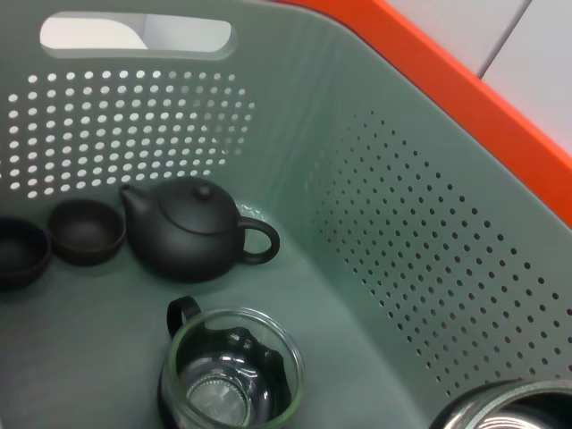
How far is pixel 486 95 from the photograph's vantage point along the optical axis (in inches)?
11.23

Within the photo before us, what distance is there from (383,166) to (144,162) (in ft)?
0.53

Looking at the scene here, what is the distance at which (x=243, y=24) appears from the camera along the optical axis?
0.33 m

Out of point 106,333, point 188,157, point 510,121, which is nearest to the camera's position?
point 510,121

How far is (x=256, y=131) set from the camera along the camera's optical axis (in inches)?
15.56

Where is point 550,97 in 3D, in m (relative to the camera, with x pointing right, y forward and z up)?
(0.128, 0.270, 0.059)

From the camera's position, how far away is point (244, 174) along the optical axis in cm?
42.0

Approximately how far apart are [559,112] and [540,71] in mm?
23

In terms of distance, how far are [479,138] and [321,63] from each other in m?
0.12

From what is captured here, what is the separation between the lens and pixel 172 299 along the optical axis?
14.16 inches

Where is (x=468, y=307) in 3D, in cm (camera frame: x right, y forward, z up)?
(10.4, 31.8, -5.2)

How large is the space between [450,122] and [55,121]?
0.23m

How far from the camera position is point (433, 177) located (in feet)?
1.04

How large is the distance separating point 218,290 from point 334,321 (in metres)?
0.09

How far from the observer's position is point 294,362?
0.32m

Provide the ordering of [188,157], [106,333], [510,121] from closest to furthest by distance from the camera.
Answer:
1. [510,121]
2. [106,333]
3. [188,157]

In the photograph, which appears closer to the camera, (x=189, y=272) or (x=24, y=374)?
(x=24, y=374)

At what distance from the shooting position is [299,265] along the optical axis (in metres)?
0.42

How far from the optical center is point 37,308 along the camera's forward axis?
32.4 cm

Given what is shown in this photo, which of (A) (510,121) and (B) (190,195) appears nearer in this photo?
(A) (510,121)

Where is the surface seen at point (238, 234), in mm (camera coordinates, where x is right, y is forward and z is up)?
(-37, 372, -12)

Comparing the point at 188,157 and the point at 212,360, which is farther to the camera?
the point at 188,157

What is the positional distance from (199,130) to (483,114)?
7.41 inches
